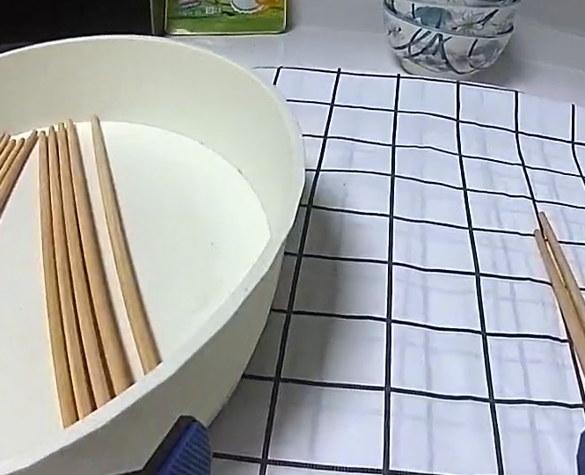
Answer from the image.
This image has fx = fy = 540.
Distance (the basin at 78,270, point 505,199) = 25.6 centimeters
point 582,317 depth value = 24.8 centimeters
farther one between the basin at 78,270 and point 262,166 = point 262,166
